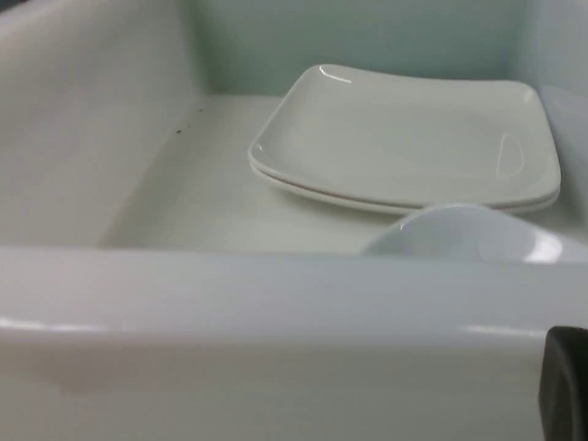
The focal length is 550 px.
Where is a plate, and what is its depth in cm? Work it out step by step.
Location: (409, 146)
Edges: (261, 130), (558, 157)
Apparent size = √((558 - 261)² + (157 - 130)²) = 298 px
Physical size ≈ 24.2 cm
Distance from the camera = focal length × physical size / apparent size = 550 × 24.2 / 298 = 44.7 cm
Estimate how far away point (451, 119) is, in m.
0.514
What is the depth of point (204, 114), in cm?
53.5
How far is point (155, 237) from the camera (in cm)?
37.6
